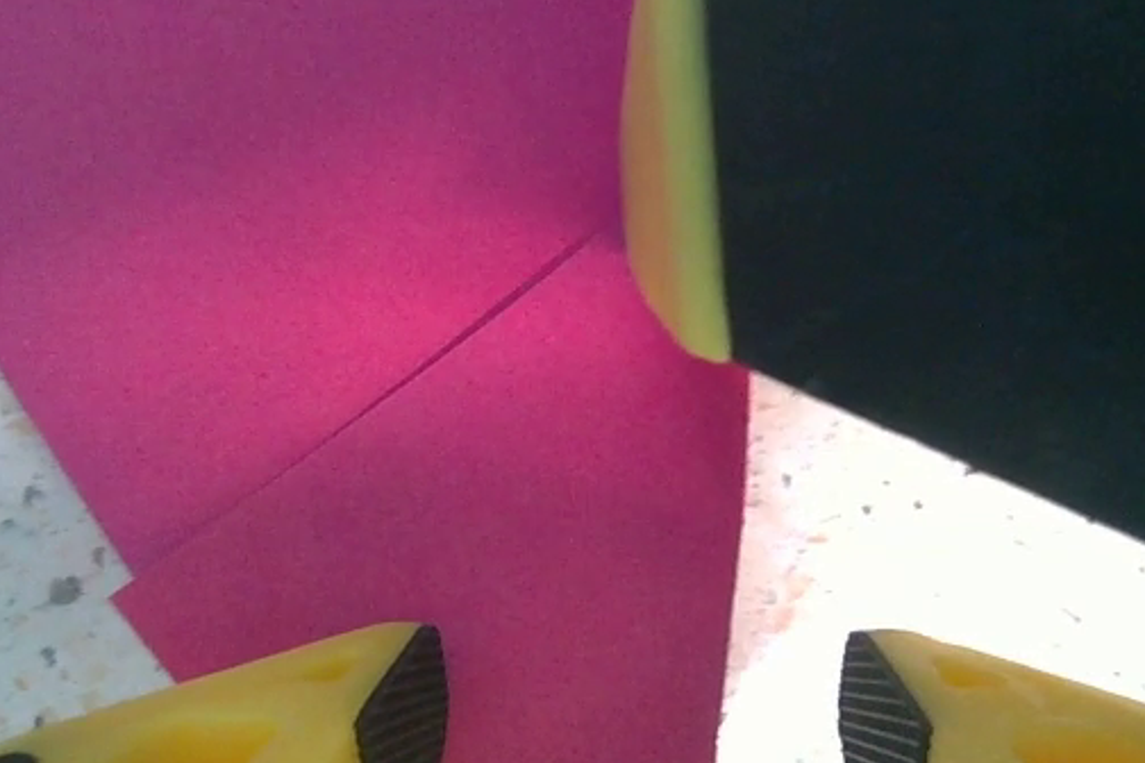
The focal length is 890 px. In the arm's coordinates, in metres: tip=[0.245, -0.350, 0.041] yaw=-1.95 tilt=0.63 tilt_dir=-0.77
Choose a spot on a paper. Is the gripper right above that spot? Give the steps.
Paper: at (537, 502)
Where the gripper would land: (590, 615)
Gap right in the image ≈ -0.007 m
Gap up in the image ≈ 0.015 m
Image right, in the arm's axes = (cos(yaw), sin(yaw)) = (cos(-1.95), sin(-1.95)) = (-0.370, -0.929)
Image up, in the arm's axes = (-sin(yaw), cos(yaw)) = (0.929, -0.370)
Move = gap right × image right + gap up × image up = -0.007 × (-0.370, -0.929) + 0.015 × (0.929, -0.370) = (0.017, 0.001) m
New position = tip + move = (0.245, -0.350) + (0.017, 0.001) = (0.262, -0.349) m
Length of the move = √(0.017² + 0.001²) = 0.017 m
Lined up (within 0.02 m)? 0.017 < 0.02, so yes
